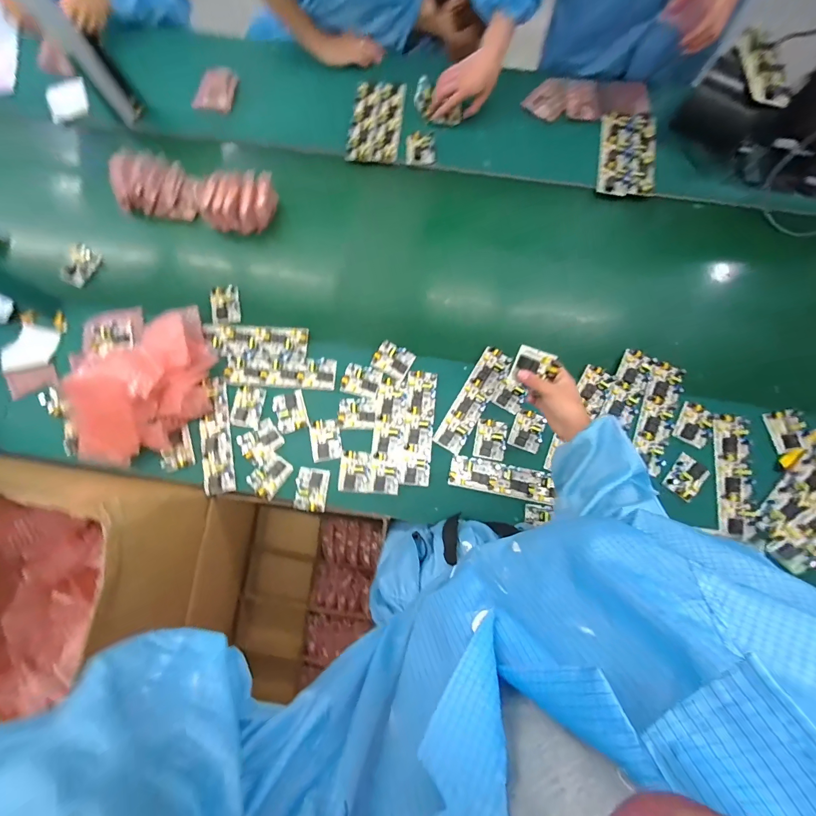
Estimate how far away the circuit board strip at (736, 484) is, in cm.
73.3
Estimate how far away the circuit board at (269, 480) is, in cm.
76.9
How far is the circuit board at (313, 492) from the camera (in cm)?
76.2
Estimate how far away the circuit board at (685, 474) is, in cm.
73.9
